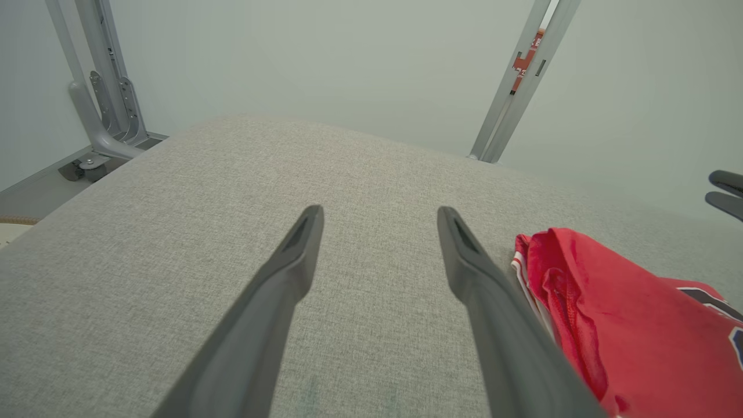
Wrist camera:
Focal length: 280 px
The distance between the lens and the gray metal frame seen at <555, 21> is 22.0 inches.
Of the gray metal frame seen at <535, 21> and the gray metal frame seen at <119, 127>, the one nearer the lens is the gray metal frame seen at <535, 21>.
